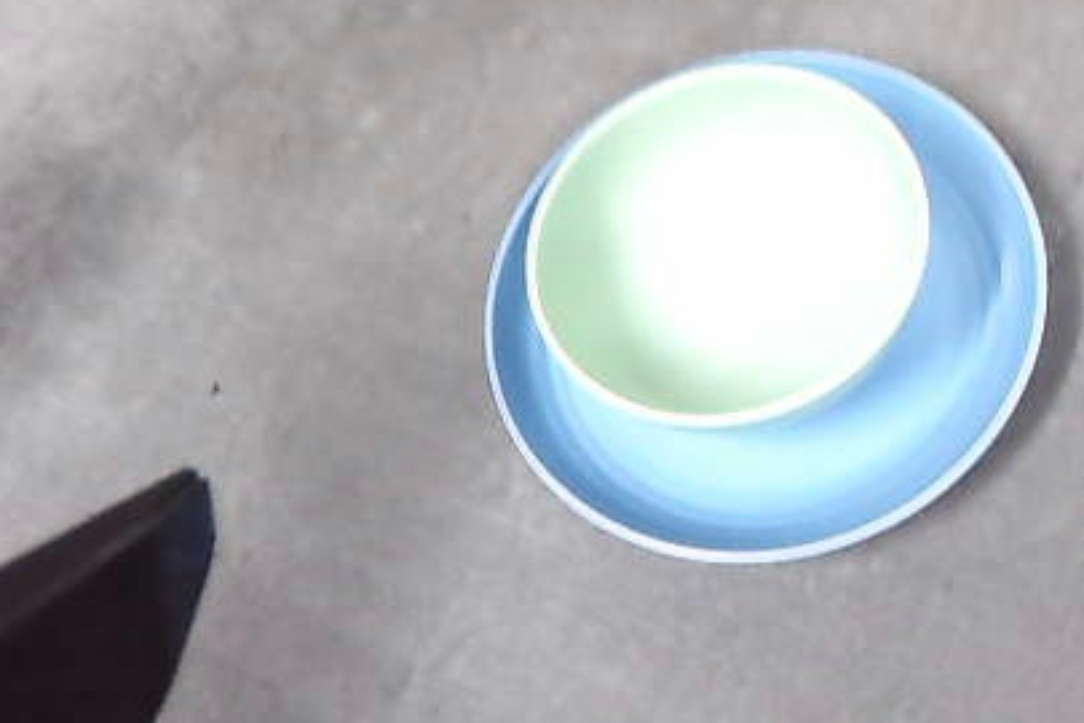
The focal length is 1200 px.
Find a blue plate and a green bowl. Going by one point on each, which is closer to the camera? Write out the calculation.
Blue plate: pixel (801, 486), depth: about 40.5 cm
Green bowl: pixel (729, 234), depth: about 45.3 cm
Comparison: 40.5 < 45.3
Closer: blue plate
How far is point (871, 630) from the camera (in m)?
0.380
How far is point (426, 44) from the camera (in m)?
0.560
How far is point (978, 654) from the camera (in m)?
0.368
